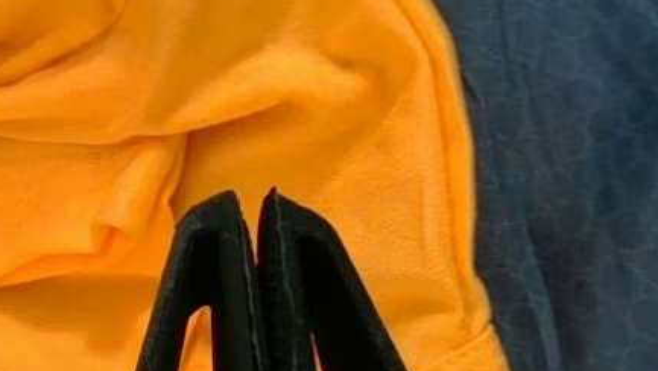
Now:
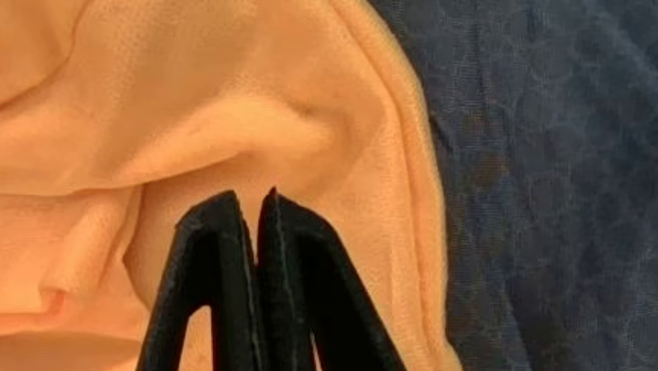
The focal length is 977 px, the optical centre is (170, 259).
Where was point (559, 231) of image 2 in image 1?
[578, 173]
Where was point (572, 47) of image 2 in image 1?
[590, 4]
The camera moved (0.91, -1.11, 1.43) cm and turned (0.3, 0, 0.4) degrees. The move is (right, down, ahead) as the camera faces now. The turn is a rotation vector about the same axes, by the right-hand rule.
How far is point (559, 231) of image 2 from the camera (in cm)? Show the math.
Same point in image 1: (578, 173)
Lens distortion: small
Without the rotation = (578, 173) rotated by (-0.3, 0, -0.4) degrees = (577, 175)
Disparity in y = 175 − 231 = -56 px
Pixels from centre = 175 − 259 = -84 px
Depth = (focal length × move down − pixels from centre × move ahead) / disparity = (977 × (-1.11) − (-84) × 1.43) / (-56) = (-1084.47 − (-120.12)) / (-56) = -964.35 / (-56) = 17.2 cm
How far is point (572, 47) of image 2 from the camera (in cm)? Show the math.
Same point in image 1: (590, 4)
Lens distortion: small
Without the rotation = (590, 4) rotated by (-0.3, 0, -0.4) degrees = (588, 7)
Disparity in y = 7 − 47 = -40 px
Pixels from centre = 7 − 259 = -252 px
Depth = (focal length × move down − pixels from centre × move ahead) / disparity = (977 × (-1.11) − (-252) × 1.43) / (-40) = (-1084.47 − (-360.36)) / (-40) = -724.11 / (-40) = 18.1 cm
